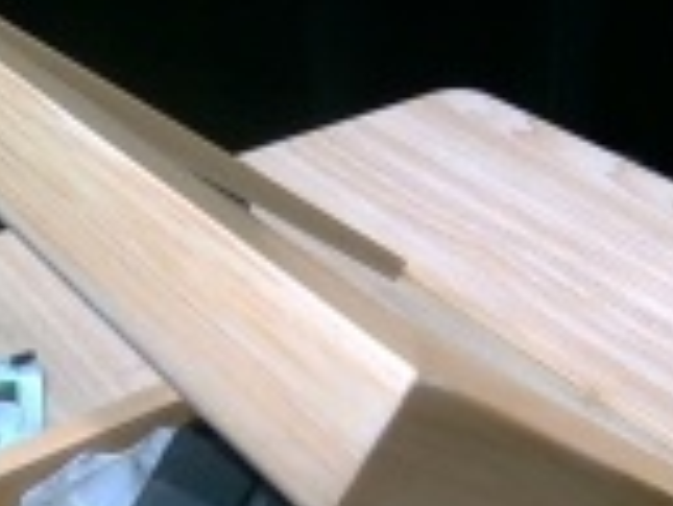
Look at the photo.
Depth to the surface at (524,305), please. [inches] Number only. 20
depth from camera for the surface at (409,159)
[inches] Number only. 25
Is the surface at (96,331) nearer the camera than the surface at (310,446), or is it the reverse? surface at (310,446)
Out of the surface at (566,185) and the surface at (566,86), which is closer in? surface at (566,185)
distance from the surface at (566,185) to the surface at (310,446) in inches? Number only. 21
Along the viewing direction, how far away is the surface at (633,232) in inches? Number only. 22
Let me check the distance from the surface at (566,86) to the surface at (524,305). [inches] Number only. 48
